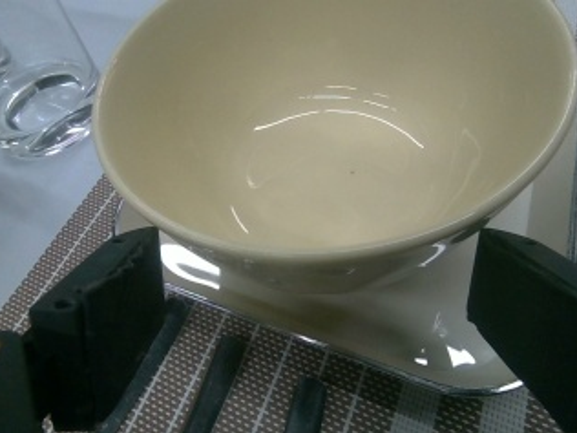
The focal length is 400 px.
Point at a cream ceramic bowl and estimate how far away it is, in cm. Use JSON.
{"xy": [324, 130], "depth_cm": 15.9}
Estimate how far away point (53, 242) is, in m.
0.17
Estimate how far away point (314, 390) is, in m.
0.12
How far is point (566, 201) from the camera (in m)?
0.14
